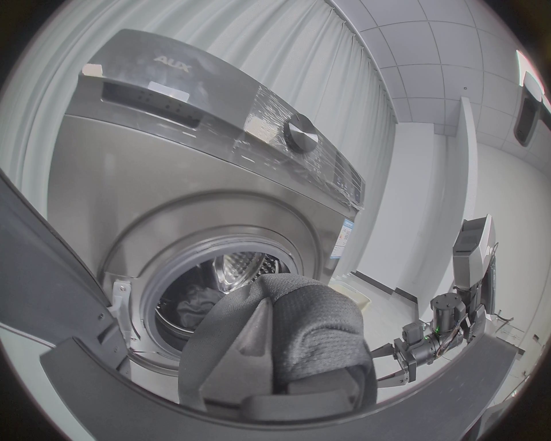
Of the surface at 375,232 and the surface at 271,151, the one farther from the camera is the surface at 375,232.
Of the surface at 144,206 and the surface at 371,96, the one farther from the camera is the surface at 371,96.
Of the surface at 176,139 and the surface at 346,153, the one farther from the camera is the surface at 346,153.
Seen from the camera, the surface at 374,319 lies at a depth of 106.3 centimetres.
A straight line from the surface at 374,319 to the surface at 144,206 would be 170.5 centimetres long.
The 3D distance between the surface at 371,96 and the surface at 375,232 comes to 195.6 centimetres.
